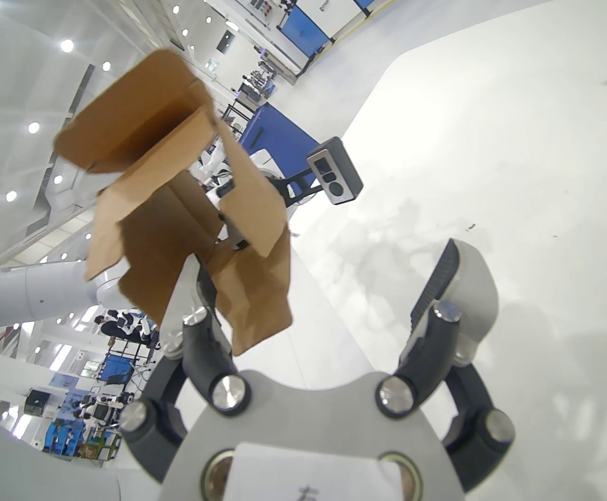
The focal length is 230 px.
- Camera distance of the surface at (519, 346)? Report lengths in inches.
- approximately 7.4 inches
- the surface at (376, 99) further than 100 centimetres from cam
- no
